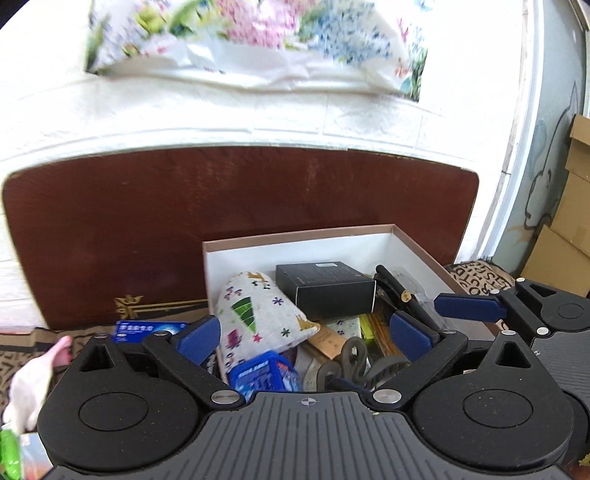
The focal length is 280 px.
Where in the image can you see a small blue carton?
[147,328]

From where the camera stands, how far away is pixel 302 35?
0.813 feet

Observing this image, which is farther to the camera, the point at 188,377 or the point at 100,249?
the point at 100,249

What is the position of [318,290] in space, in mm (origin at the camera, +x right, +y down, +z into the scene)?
(13, 43, 310)

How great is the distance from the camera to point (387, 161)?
1.320 ft

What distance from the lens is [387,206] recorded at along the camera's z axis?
0.447 m

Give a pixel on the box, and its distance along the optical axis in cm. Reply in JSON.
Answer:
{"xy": [295, 236], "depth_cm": 38.7}

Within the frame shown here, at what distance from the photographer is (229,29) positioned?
0.223 metres

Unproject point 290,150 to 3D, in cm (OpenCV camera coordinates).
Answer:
(-2.1, -12.9, 33.7)

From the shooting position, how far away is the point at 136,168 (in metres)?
0.271

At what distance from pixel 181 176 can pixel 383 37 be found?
0.306 m

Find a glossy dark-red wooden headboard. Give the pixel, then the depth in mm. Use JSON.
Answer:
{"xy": [221, 206], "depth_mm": 340}

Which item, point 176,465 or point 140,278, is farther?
point 140,278

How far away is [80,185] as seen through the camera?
0.803 ft

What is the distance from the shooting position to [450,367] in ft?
0.238

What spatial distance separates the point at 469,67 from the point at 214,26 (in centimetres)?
50.7

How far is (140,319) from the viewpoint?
1.186 feet

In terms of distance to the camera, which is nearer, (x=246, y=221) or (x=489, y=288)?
(x=246, y=221)

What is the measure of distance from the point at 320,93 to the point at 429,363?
371 millimetres

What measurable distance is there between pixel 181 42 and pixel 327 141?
0.249 m
